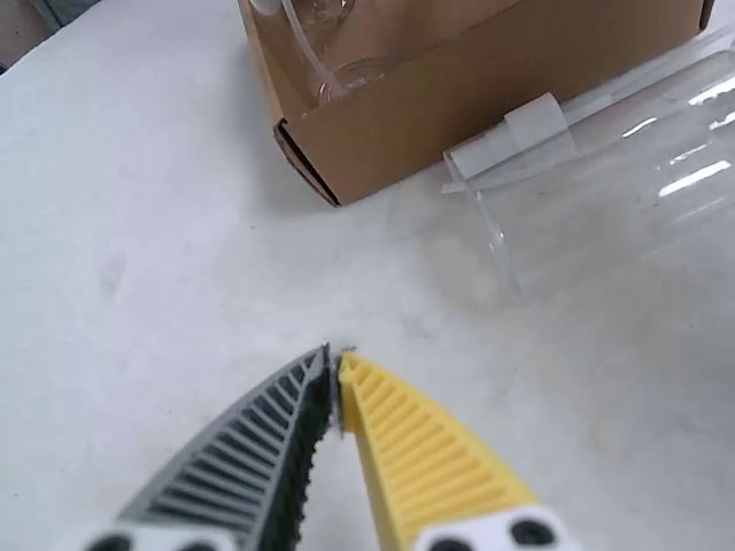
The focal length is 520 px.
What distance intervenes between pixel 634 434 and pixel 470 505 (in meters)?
0.11

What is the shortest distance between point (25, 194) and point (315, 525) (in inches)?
13.23

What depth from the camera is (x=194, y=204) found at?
12.24 inches

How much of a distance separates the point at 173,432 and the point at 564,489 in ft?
0.56

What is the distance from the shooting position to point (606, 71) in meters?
0.23

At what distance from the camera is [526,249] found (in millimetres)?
212

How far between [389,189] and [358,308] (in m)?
0.07

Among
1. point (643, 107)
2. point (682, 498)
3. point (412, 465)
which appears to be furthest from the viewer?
point (643, 107)

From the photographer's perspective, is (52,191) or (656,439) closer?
(656,439)

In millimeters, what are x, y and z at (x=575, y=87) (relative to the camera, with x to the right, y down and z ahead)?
(94, -86, 237)

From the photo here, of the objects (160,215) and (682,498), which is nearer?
(682,498)

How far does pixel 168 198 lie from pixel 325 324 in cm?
15.5

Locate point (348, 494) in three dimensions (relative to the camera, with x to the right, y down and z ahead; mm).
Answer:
(-8, 82, 195)

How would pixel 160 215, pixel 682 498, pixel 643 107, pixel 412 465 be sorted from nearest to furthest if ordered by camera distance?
pixel 412 465 < pixel 682 498 < pixel 643 107 < pixel 160 215

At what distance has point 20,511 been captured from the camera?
0.826 feet

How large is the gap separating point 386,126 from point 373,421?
0.493 ft

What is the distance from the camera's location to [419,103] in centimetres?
22.2

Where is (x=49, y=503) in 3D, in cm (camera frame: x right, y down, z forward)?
(-15.3, 10.8, 24.7)

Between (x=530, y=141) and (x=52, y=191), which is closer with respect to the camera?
(x=530, y=141)

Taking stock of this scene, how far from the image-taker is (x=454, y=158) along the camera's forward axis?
230 mm

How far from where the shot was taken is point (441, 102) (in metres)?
0.23

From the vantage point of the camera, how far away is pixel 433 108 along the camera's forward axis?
0.742 feet

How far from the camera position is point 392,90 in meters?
0.21
